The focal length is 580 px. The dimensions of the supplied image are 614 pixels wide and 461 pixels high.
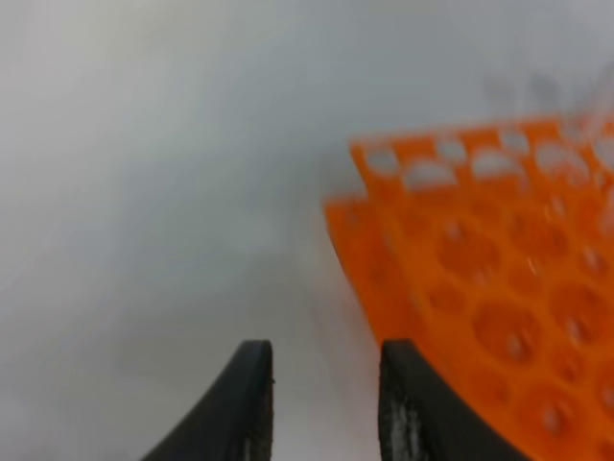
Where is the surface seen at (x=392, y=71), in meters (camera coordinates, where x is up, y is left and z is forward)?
(0.101, -0.053, 0.371)

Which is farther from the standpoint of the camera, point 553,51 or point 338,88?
point 553,51

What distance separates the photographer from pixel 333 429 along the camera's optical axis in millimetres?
252

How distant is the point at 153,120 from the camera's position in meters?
0.32

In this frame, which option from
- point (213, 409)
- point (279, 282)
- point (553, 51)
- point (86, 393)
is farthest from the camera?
point (553, 51)

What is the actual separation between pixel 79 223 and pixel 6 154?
0.05 m

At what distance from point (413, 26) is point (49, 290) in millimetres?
282

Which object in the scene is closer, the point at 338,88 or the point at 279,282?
the point at 279,282

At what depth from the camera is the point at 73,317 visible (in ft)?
0.84

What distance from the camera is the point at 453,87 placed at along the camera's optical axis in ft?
1.21

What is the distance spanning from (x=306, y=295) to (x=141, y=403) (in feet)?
0.29

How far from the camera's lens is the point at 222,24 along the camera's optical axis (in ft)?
1.21

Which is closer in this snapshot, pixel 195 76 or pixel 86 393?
pixel 86 393

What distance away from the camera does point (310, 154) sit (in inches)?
12.79

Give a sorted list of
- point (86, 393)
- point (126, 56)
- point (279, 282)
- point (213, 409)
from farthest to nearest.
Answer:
point (126, 56), point (279, 282), point (86, 393), point (213, 409)

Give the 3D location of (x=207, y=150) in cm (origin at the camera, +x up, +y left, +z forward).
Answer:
(4.3, 5.4, 31.2)

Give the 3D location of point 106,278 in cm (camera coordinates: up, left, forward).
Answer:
(-2.1, 9.2, 26.7)

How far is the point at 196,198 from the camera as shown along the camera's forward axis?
0.30 metres

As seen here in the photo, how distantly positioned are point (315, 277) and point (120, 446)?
11.3cm

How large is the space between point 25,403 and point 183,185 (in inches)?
4.78

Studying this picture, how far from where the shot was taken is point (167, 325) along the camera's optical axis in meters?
0.26

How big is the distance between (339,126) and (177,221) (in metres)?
0.11

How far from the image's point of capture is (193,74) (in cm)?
34.2
